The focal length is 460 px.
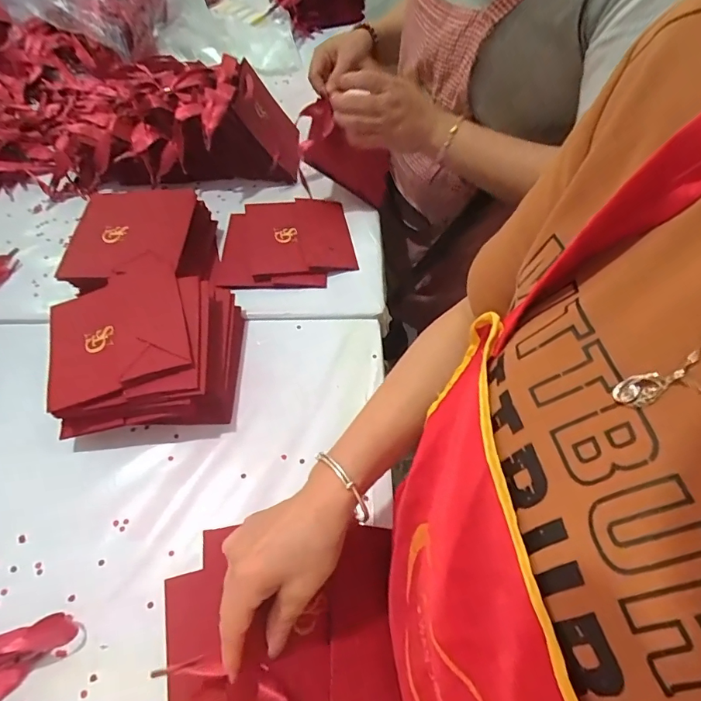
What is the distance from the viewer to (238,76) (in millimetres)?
638

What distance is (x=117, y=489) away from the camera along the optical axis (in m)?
0.449

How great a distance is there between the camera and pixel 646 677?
12.3cm

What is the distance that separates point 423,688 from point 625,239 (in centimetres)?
30.7

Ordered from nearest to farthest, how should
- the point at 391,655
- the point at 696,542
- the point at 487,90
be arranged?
1. the point at 696,542
2. the point at 391,655
3. the point at 487,90

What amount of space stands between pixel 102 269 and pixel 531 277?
0.475 metres

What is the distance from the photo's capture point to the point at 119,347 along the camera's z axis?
45.4cm

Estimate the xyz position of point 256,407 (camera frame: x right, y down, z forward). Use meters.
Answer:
(-0.103, 0.062, 0.500)

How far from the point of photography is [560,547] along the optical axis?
152 mm

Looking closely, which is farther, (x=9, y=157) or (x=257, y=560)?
(x=9, y=157)

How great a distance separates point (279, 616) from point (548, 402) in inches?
9.47

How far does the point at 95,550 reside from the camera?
1.359 feet

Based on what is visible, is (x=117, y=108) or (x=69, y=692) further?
(x=117, y=108)

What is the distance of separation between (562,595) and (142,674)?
36.5cm

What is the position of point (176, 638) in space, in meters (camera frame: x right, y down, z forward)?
(-0.142, 0.234, 0.372)

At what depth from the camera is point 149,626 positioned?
0.382 m

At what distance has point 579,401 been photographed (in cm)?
16.5

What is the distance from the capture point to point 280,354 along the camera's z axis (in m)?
0.544

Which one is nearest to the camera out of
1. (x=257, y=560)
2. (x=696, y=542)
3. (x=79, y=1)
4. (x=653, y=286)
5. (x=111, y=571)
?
(x=696, y=542)

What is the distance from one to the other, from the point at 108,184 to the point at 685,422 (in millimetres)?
775

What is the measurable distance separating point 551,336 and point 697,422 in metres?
0.056

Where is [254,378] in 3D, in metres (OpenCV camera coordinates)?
(-0.110, 0.031, 0.522)

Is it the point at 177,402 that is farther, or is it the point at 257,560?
the point at 177,402
